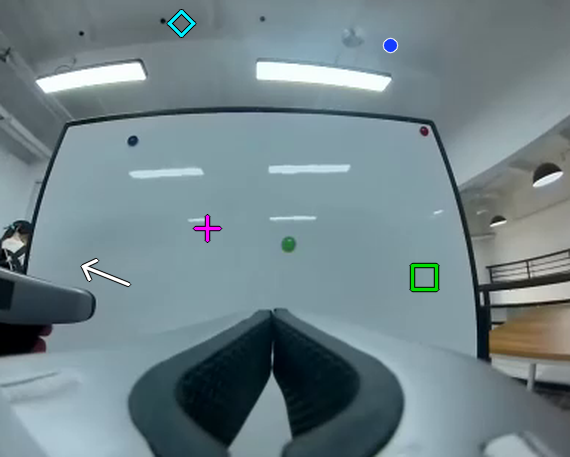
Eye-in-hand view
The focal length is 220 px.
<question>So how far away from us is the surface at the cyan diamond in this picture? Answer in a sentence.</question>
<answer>The camera depth at the surface at the cyan diamond is 165.0cm.</answer>
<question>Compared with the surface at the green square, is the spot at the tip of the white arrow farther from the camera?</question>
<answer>no</answer>
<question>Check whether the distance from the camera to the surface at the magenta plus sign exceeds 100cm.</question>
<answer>no</answer>
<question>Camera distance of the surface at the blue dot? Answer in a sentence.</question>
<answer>The camera depth at the surface at the blue dot is 202.6cm.</answer>
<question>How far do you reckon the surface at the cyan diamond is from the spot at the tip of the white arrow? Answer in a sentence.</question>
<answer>Measured in 3D, the distance from the surface at the cyan diamond to the spot at the tip of the white arrow is 265.2cm.</answer>
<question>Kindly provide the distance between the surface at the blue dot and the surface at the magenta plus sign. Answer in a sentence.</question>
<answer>A straight line from the surface at the blue dot to the surface at the magenta plus sign would be 301.5cm long.</answer>
